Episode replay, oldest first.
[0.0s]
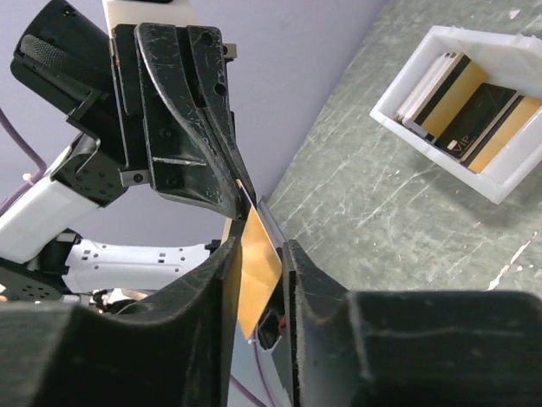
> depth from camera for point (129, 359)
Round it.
Point (129, 359) sits about 2in away.
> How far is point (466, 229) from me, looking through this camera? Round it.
Somewhere near 13in.
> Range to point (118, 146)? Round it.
Roughly 11in from the viewpoint.
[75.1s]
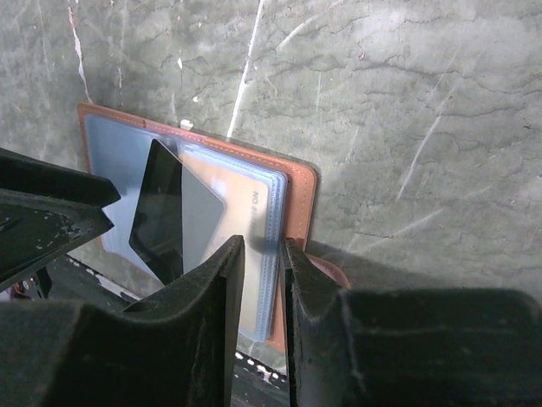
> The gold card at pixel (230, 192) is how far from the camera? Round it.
6in from the camera.
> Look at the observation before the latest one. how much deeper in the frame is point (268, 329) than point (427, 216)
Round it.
Roughly 7in.
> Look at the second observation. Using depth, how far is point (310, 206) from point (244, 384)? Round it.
They're about 6in apart.
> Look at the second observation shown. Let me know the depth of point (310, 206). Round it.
The camera is 6in from point (310, 206).
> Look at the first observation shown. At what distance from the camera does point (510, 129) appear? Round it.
Roughly 13in.
